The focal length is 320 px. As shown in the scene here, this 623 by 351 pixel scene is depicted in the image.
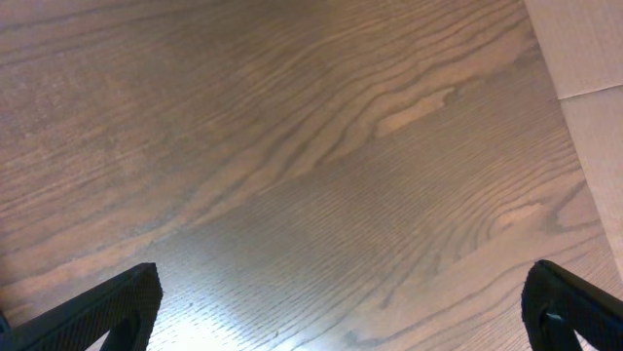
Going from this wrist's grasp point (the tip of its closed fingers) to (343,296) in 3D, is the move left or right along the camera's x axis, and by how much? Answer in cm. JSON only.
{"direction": "right", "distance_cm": 3.8}

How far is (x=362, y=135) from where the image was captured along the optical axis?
1.159ft

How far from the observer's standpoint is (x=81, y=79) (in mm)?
282

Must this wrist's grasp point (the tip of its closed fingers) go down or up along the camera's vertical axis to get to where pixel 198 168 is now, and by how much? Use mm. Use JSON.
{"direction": "up", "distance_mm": 41}

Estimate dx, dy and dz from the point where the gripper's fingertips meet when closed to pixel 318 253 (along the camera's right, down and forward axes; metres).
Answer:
(0.011, 0.051, 0.244)

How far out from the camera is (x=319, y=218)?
1.114 ft

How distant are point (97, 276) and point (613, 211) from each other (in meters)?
0.63

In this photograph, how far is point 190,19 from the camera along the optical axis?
0.31 metres

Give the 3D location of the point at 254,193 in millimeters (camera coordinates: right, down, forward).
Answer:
(-55, 20, 322)

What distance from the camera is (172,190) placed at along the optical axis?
302mm

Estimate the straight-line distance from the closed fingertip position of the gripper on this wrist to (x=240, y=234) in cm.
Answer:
23.5

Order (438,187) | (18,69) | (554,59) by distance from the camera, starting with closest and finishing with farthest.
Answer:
(18,69) < (438,187) < (554,59)

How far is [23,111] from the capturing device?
0.27m

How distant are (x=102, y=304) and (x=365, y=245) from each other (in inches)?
12.10

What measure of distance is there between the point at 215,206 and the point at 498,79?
381 millimetres

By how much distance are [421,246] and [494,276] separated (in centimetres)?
11.7

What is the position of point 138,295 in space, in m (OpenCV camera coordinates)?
(-0.046, 0.033, 0.085)

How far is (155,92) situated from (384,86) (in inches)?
9.54

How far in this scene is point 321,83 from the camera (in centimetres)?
34.1

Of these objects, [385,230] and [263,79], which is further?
[385,230]

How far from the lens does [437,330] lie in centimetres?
37.7

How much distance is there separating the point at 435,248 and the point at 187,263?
279mm

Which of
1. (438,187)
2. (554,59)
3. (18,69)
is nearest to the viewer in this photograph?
(18,69)

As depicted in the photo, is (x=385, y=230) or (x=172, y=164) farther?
(x=385, y=230)

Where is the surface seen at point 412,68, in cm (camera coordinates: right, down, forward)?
(12.2, -12.4, 37.0)

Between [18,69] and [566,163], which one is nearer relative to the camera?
[18,69]

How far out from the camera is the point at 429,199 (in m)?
0.38
